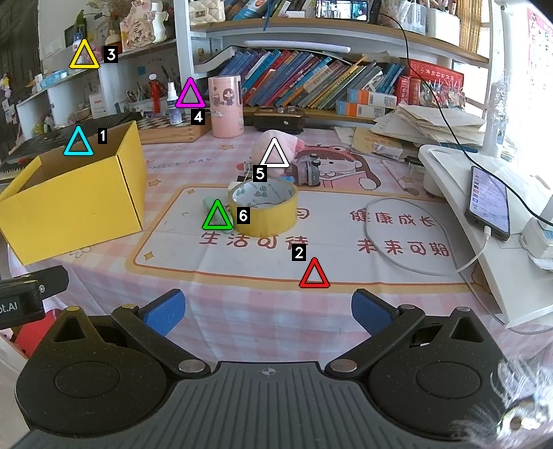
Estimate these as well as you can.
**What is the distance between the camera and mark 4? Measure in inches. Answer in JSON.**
{"answer_in": 27.1}

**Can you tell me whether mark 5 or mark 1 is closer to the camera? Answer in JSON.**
{"answer": "mark 5"}

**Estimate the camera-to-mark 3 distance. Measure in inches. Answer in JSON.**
{"answer_in": 26.6}

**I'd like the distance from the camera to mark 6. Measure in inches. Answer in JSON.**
{"answer_in": 13.0}

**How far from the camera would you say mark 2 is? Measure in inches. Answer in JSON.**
{"answer_in": 11.0}

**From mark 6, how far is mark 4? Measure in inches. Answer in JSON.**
{"answer_in": 22.2}

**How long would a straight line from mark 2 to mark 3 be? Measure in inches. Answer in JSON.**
{"answer_in": 47.3}

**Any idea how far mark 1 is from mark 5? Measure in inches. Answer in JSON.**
{"answer_in": 30.2}

